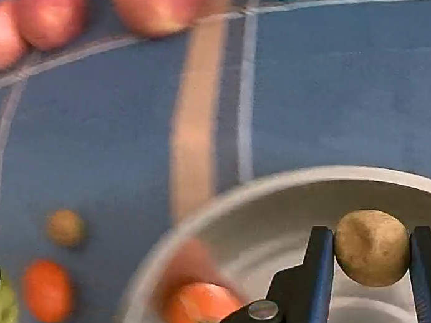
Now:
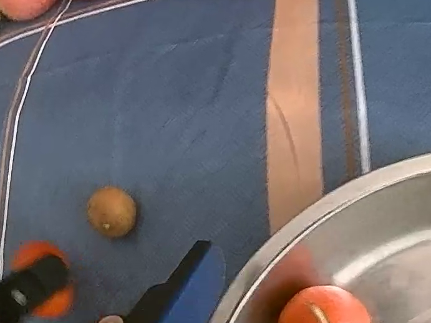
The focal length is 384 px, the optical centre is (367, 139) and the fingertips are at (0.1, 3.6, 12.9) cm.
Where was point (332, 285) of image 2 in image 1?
[215, 284]
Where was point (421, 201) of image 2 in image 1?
[281, 213]
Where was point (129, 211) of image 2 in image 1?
[79, 229]
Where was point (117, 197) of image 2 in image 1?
[71, 218]
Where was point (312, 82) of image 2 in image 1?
[213, 118]
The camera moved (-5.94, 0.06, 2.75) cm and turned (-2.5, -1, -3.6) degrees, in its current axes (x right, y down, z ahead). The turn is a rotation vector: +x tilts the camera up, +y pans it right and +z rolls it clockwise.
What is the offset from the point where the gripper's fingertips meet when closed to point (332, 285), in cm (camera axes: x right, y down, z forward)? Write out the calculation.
In image 1: (215, 284)
Lens distortion: too large to triangulate
Depth by eye: about 14.8 cm
Right of the camera: about -1.4 cm
Down from the camera: about 5.9 cm
Offset = (right, down, depth) - fingertips = (-1.4, 5.9, 14.8) - (0.1, 3.6, 12.9) = (-1.5, 2.3, 1.9) cm
Between the fingers? no
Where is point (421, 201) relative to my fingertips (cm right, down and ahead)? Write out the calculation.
In image 1: (281, 213)
Lens distortion: small
Corrected for the turn = (281, 213) rotated by (2.5, 1, 3.6) degrees = (285, 190)
Parallax in x = 285 - 421 = -136 px
Pixels from centre = 285 - 367 = -82 px
Depth = (focal length * move right - pixels from centre * move ahead) / parallax = (384 * (-5.94) - (-82) * 2.75) / (-136) = (-2280.96 - (-225.5)) / (-136) = -2055.46 / (-136) = 15.1 cm
Right of the camera = (x - centre x) * depth / focal length = (421 - 367) * 15.1 / 384 = 2.1 cm
Down from the camera = (y - centre y) * depth / focal length = (201 - 139) * 15.1 / 384 = 2.4 cm
Offset = (right, down, depth) - fingertips = (2.1, 2.4, 15.1) - (0.1, 3.6, 12.9) = (2.0, -1.2, 2.2) cm
Between the fingers? no
